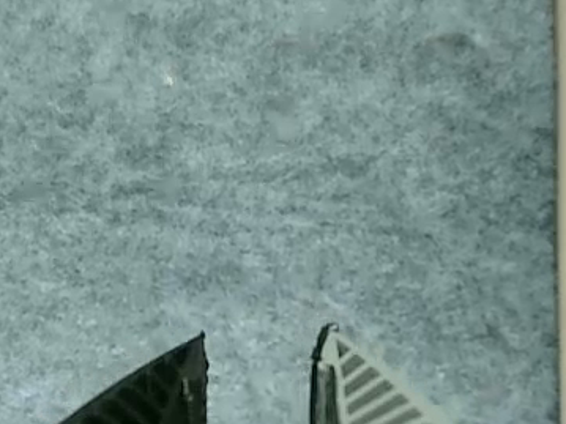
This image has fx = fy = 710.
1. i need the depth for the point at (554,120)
From the lens, the point at (554,120) is about 159 millimetres away.
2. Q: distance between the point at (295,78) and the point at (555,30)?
The distance of the point at (295,78) from the point at (555,30) is about 55 millimetres.
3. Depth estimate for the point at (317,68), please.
Measured from the camera, the point at (317,68) is 157 millimetres away.
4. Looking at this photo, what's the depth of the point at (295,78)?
From the lens, the point at (295,78) is about 157 millimetres away.
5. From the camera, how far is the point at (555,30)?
The z-distance from the camera to the point at (555,30) is 159 millimetres.
